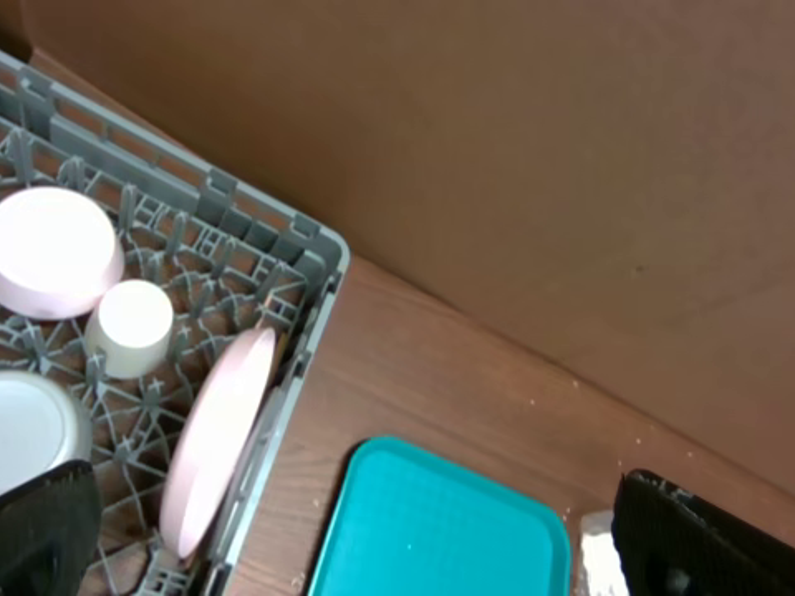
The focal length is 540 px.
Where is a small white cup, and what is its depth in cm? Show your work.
Location: (131, 322)
Edge pixels: (89, 322), (169, 335)
Apparent size = sqrt((169 - 89)^2 + (335 - 322)^2) = 81 px
Real size: about 6.3 cm
Depth = focal length * real size / apparent size = 540 * 6.3 / 81 = 42.0 cm
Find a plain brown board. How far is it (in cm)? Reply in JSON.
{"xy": [598, 163], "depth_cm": 44.6}
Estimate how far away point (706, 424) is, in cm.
77.2
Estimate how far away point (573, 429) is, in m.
0.74
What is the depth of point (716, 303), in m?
0.55
